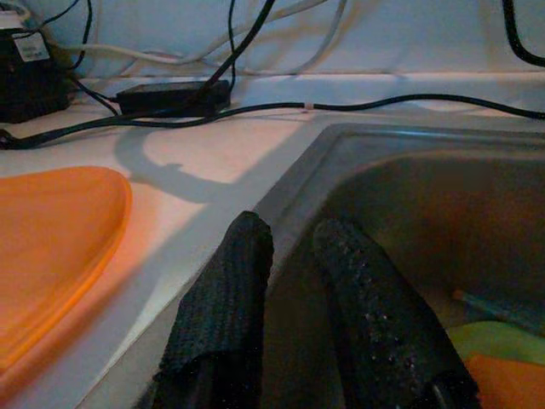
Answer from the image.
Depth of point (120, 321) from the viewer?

136mm

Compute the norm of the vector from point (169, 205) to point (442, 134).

222mm

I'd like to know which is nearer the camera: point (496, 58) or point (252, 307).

point (252, 307)

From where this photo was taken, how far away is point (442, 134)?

277mm

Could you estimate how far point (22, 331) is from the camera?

129mm

